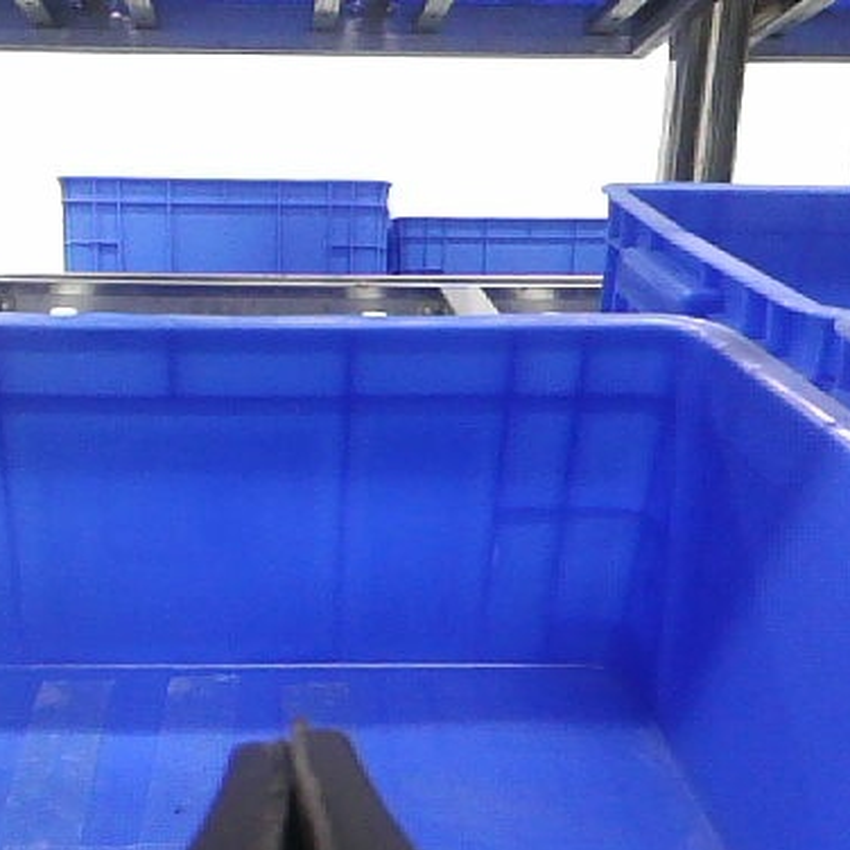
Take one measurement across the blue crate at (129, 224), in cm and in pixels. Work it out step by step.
Real span ≈ 36.7 cm
Opposite edges: (63, 224), (386, 229)
Span in pixels = √((386 − 63)² + (229 − 224)²) = 323 px
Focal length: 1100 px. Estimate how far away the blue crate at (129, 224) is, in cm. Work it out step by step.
Depth = focal length × real span / span in pixels = 1100 × 36.7 / 323 = 125.0 cm
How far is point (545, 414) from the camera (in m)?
0.43
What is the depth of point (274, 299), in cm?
100.3
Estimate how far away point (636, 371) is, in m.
0.42
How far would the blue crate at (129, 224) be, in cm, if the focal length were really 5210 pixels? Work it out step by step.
Depth = focal length × real span / span in pixels = 5210 × 36.7 / 323 = 592.0 cm
